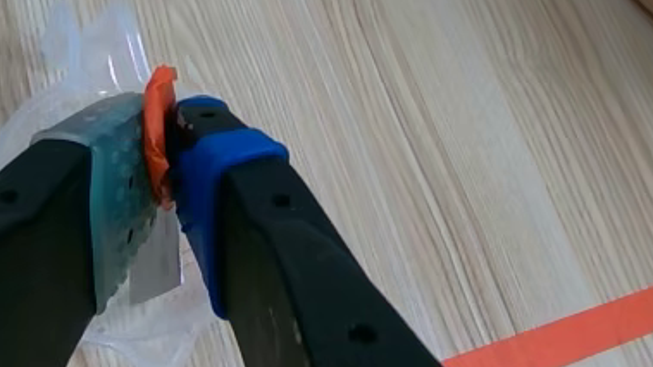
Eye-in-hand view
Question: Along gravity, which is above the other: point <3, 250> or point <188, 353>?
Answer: point <3, 250>

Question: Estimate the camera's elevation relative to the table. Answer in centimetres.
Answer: 30.6 centimetres

